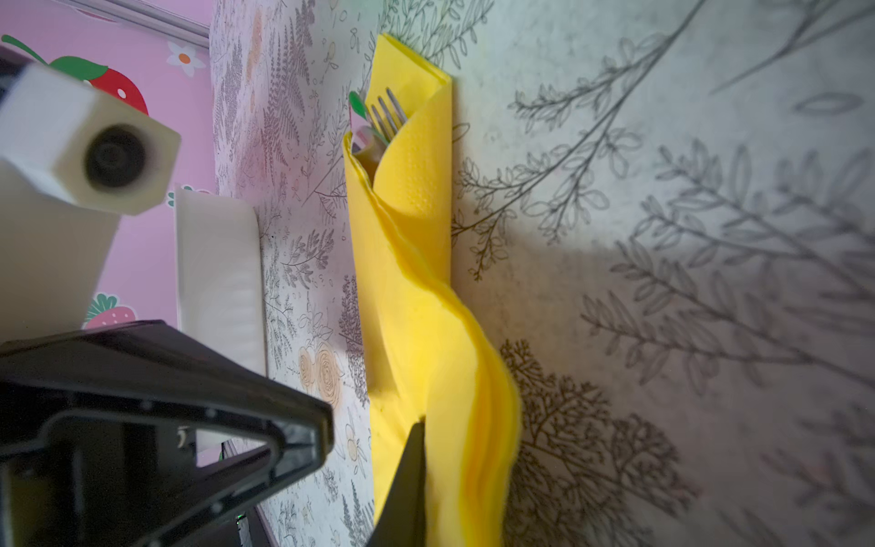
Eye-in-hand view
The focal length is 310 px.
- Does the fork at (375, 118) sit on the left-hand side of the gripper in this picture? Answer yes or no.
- yes
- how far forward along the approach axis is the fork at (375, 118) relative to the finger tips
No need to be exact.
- roughly 7 cm
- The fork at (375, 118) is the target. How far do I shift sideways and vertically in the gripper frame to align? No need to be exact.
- left: 2 cm and up: 8 cm
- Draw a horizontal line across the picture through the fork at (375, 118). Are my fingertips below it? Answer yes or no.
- yes
